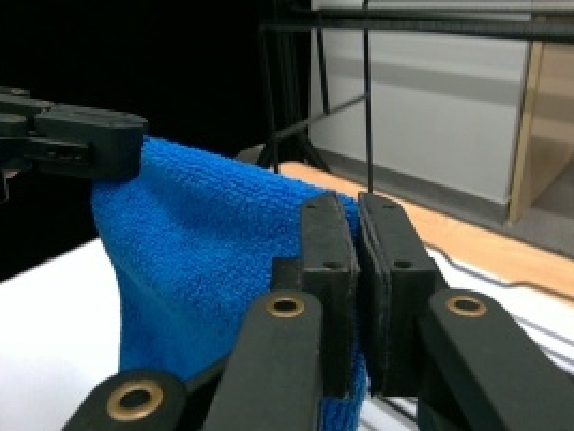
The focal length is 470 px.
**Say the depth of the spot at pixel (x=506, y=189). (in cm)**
150.0 cm

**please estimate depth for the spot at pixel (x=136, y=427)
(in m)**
0.053 m

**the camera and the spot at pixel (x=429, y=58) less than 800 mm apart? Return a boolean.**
False

